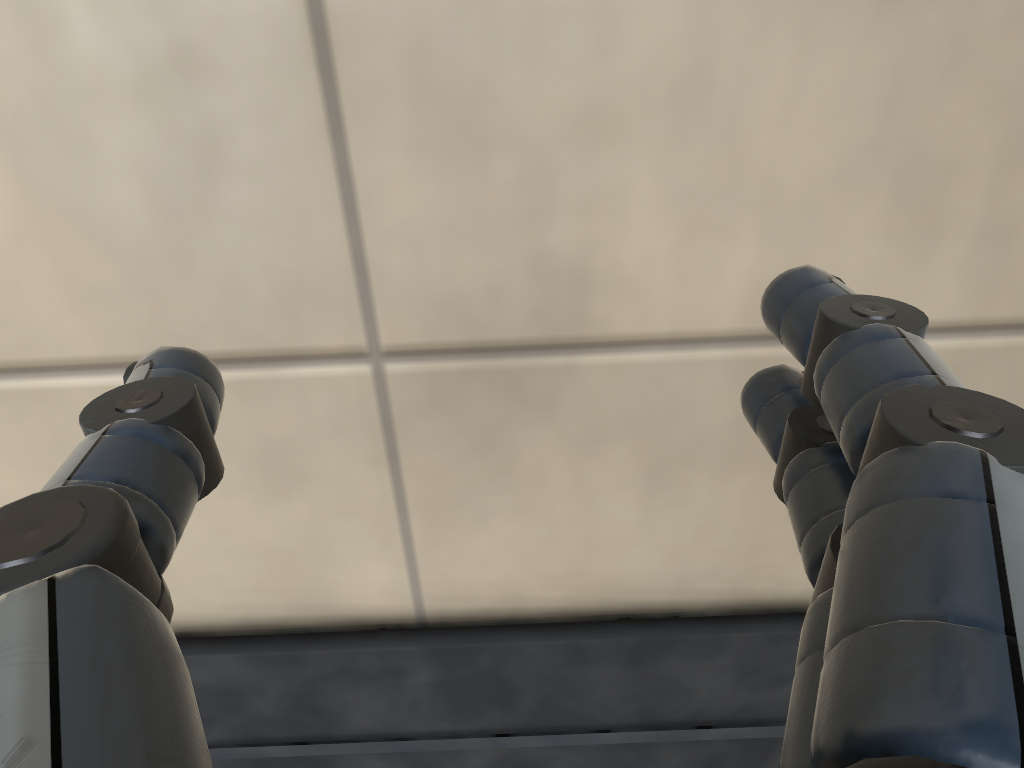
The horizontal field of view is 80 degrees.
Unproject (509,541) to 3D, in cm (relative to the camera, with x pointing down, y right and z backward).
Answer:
(8.5, -0.1, -32.6)

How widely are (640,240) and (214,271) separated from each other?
0.17 metres

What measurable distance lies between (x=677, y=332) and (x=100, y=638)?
23.8 cm

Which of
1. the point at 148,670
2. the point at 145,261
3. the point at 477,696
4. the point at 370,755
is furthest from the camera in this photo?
the point at 370,755

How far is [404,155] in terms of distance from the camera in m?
0.23

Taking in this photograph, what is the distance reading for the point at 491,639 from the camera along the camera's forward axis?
0.34 metres

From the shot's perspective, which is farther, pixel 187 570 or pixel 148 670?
pixel 187 570

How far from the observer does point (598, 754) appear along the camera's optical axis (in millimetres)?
397

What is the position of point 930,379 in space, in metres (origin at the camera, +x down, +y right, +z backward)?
(-0.001, 0.055, -0.079)

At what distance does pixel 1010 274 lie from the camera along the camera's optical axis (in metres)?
0.25

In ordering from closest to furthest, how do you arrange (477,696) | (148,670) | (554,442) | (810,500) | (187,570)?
(148,670), (810,500), (554,442), (187,570), (477,696)

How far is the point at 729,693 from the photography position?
36.7cm

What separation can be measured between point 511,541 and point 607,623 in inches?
3.06

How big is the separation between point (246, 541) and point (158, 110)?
211 millimetres

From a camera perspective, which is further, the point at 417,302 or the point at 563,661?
the point at 563,661

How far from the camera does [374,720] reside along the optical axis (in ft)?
1.23

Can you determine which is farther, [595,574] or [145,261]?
[595,574]

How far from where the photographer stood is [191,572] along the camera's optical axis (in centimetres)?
33.3

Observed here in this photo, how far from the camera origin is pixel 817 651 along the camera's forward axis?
7.6 centimetres

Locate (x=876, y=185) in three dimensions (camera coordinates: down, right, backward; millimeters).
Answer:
(-77, 142, -235)

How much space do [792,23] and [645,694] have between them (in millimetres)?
350

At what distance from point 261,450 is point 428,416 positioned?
84mm

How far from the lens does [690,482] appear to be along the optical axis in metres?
0.31
